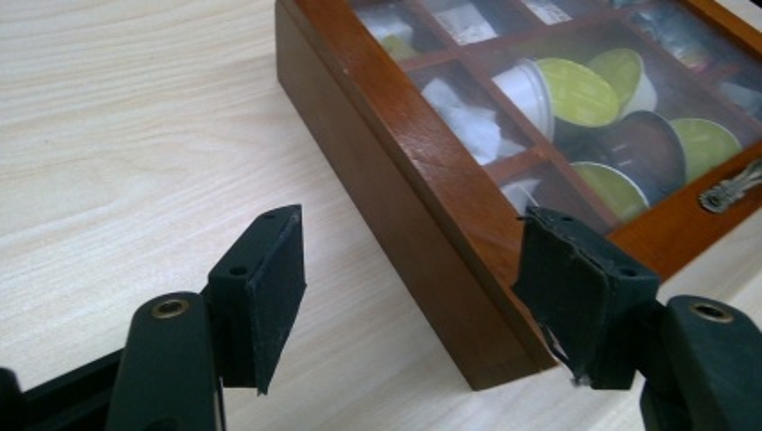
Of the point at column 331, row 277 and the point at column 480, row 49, the point at column 331, row 277 is lower.
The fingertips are 0.064m off the tabletop.
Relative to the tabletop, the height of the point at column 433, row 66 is 0.051m.
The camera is 0.162m above the tabletop.
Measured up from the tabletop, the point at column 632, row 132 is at 0.050m.
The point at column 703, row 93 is 0.051m above the tabletop.
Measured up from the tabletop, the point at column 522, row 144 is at 0.051m.
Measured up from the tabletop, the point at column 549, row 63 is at 0.049m.
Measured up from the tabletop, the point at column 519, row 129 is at 0.051m.
